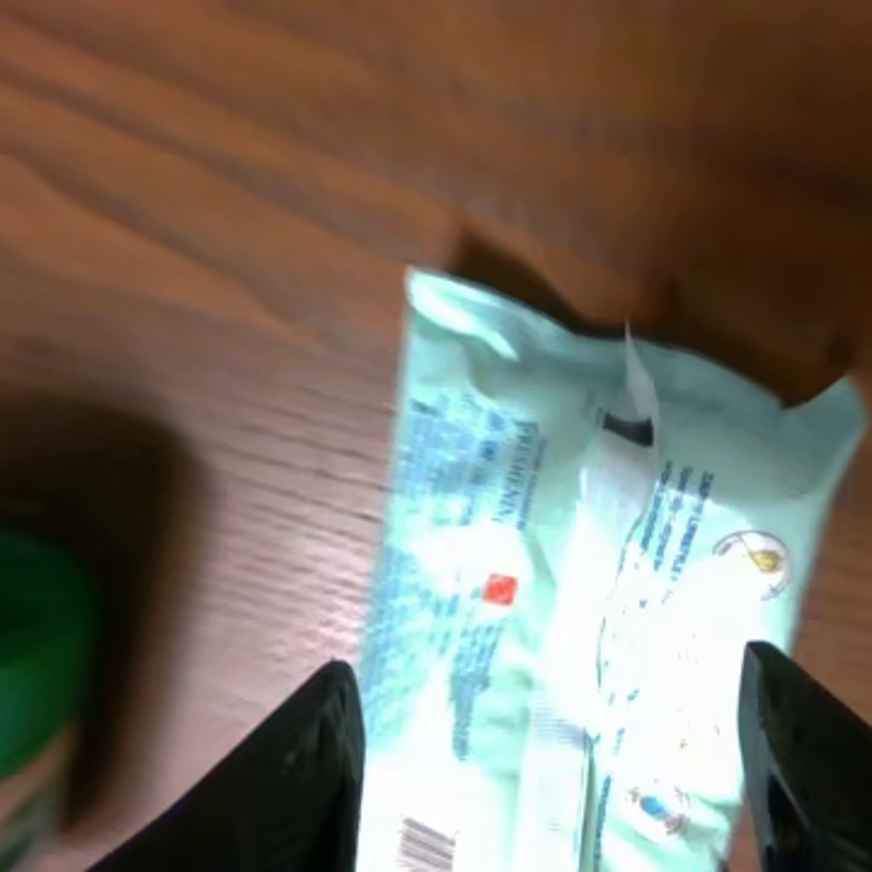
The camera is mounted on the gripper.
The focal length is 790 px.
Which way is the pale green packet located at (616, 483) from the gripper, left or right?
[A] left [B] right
B
